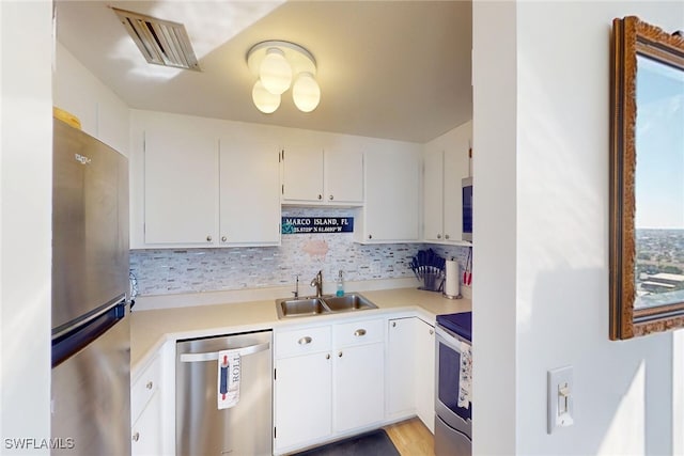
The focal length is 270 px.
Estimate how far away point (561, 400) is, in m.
0.571
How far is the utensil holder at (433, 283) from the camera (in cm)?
255.7
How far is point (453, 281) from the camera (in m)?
2.295
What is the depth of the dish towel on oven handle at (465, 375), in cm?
132.8
